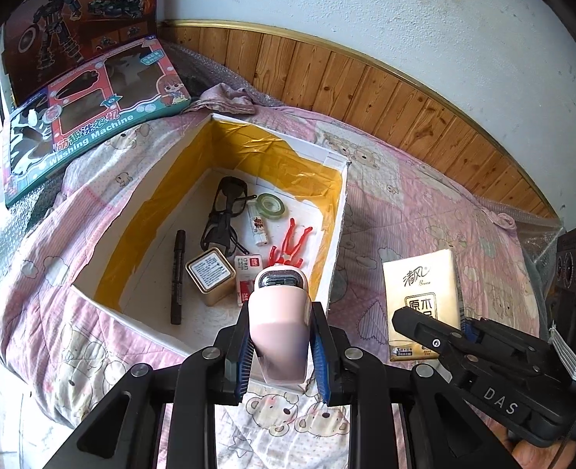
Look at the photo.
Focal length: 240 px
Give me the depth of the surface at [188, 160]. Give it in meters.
0.318 m
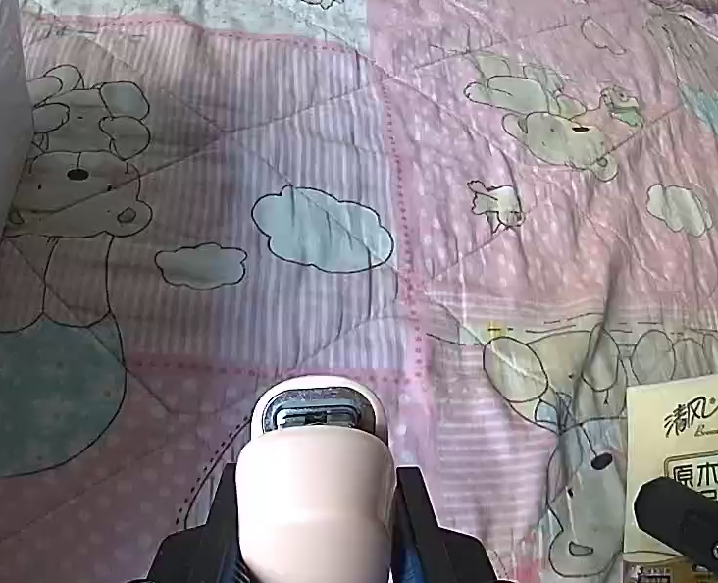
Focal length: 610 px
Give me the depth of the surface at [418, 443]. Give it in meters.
0.248 m
